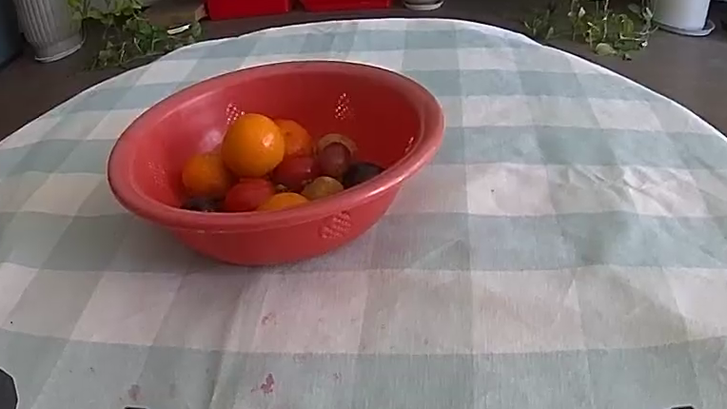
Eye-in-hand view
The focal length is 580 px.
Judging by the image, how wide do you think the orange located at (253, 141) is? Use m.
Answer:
roughly 0.039 m
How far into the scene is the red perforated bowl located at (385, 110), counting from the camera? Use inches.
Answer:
roughly 14.7 in
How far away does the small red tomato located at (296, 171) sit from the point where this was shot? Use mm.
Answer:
roughly 342 mm
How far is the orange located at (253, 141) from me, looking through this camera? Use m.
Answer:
roughly 0.333 m
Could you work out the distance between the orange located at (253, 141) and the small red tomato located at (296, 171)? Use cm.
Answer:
roughly 3.2 cm
